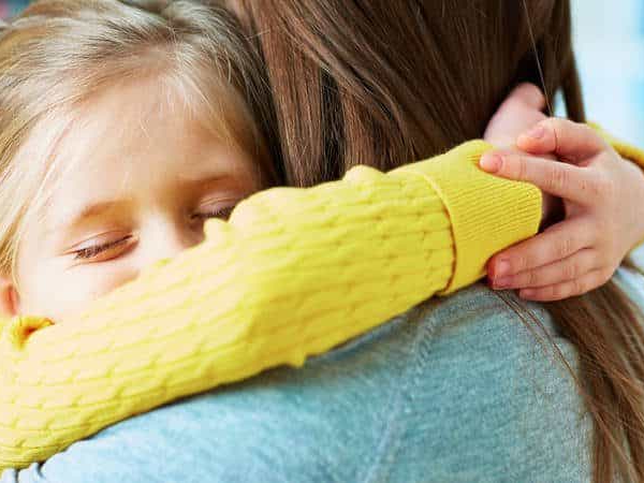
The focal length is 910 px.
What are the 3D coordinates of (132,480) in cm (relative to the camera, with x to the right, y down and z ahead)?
(-14, 18, 68)

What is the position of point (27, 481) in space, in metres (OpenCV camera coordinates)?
(-0.25, 0.20, 0.77)

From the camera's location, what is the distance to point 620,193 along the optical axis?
3.00ft

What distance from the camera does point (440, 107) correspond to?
881 millimetres

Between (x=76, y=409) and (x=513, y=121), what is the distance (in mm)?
494

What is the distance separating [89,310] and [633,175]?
1.90 ft

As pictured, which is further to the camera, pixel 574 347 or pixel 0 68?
pixel 0 68

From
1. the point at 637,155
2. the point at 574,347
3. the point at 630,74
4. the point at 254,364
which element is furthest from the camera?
the point at 630,74

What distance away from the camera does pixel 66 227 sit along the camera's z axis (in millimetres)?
952

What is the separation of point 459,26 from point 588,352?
34 centimetres

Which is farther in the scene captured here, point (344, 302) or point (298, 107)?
point (298, 107)

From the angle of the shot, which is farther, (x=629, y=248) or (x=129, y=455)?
(x=629, y=248)

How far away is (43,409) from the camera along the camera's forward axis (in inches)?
29.6

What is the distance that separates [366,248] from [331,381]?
0.10 meters

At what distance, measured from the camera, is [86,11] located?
105 centimetres

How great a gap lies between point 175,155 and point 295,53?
16cm

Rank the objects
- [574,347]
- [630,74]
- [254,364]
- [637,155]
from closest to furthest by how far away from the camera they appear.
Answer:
[254,364] → [574,347] → [637,155] → [630,74]

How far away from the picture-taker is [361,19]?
33.7 inches

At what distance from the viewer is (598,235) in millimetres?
886

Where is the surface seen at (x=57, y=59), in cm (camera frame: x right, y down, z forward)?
(-29, -20, 100)

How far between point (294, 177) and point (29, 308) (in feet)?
1.15

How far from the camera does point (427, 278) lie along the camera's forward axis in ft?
2.34

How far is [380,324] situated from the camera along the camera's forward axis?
72 centimetres
